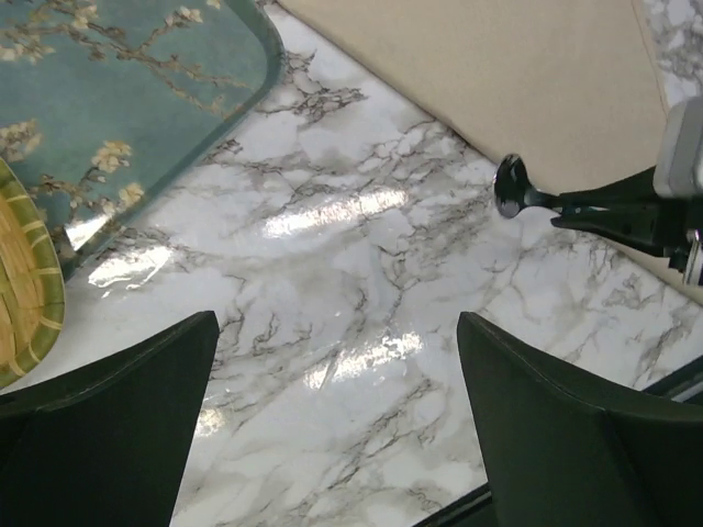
1. How much reach is still needed along the approach axis to get level with the tray @ (x=121, y=90)? Reply in plain English.
Approximately 20.9 centimeters.
2. For the next grasp on the beige napkin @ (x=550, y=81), shift left or shift right? Reply in plain English.
Right, I think.
3. Report the distance the beige napkin lies ahead of the fingertips along the gripper's heading. Reply in plain English.
About 36.9 centimeters, forward only.
4. What lateral offset do the fingertips have to make up to be aligned with the tray @ (x=121, y=90)? Reply in plain English.
I'd say 15.9 centimeters left.
